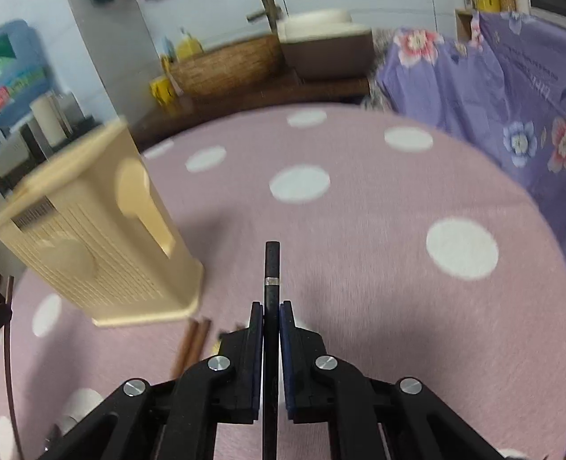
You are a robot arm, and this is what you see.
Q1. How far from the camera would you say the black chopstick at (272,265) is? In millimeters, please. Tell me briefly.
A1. That's 133 millimeters.

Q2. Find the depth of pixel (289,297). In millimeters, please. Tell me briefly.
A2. Its depth is about 211 millimeters.

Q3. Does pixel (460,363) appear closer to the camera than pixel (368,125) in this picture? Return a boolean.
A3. True

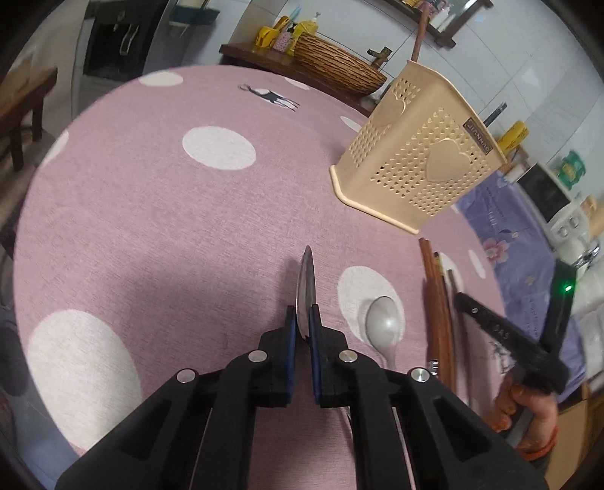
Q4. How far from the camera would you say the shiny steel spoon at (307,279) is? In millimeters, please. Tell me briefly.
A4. That's 129 millimeters.

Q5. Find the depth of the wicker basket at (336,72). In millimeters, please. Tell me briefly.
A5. Its depth is about 595 millimeters.

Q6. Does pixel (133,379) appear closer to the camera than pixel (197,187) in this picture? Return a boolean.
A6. True

